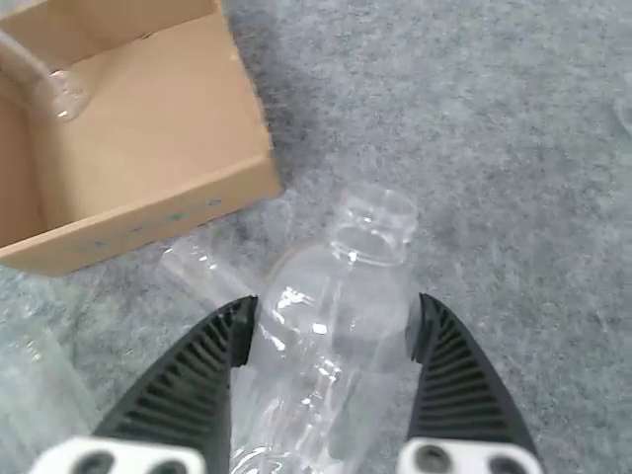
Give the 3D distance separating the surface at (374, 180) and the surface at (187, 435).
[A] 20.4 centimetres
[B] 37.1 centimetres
[A] 20.4 centimetres
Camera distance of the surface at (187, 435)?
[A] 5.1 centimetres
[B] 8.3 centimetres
[B] 8.3 centimetres
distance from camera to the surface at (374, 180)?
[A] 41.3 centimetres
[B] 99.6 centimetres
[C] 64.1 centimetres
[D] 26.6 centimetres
[D] 26.6 centimetres
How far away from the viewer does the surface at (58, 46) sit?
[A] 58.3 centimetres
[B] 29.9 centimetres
[B] 29.9 centimetres
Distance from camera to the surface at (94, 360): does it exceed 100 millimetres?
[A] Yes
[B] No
[A] Yes
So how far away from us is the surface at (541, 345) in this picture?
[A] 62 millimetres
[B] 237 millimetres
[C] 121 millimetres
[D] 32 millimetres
[B] 237 millimetres
